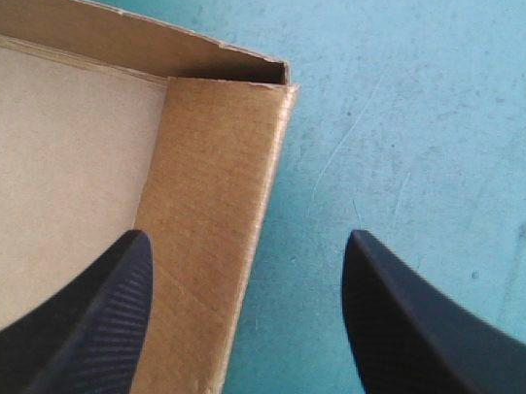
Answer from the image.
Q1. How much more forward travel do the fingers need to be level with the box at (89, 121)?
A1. 17.3 cm

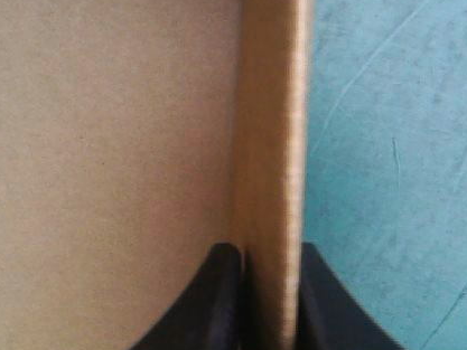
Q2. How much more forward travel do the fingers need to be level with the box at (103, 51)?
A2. 8.3 cm

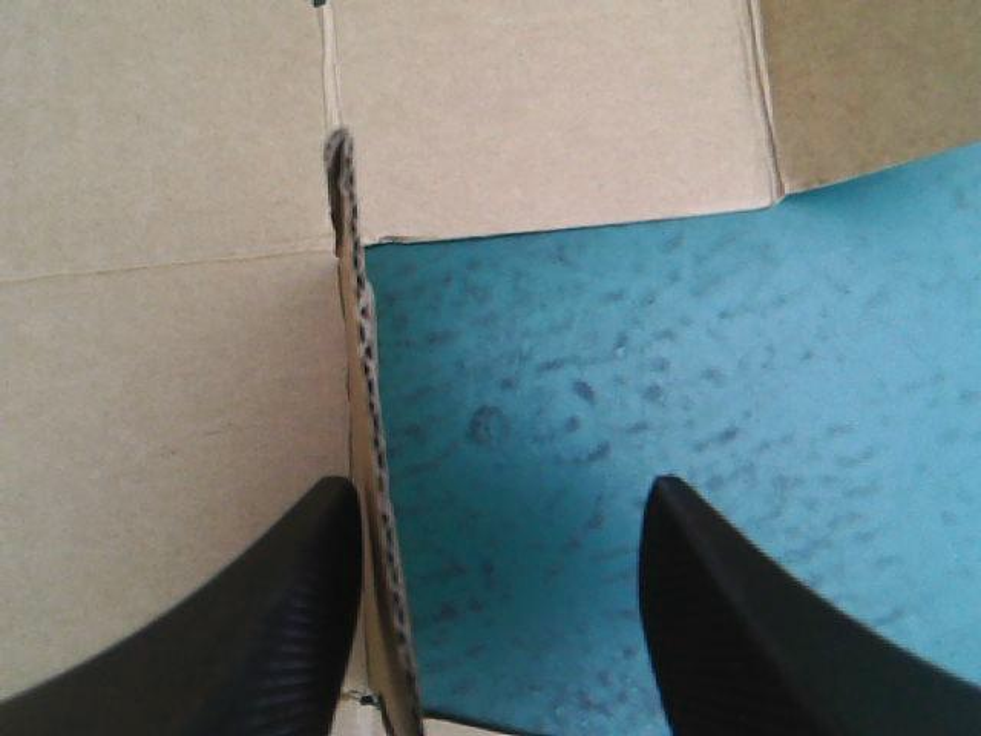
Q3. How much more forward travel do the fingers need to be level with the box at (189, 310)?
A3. 6.8 cm

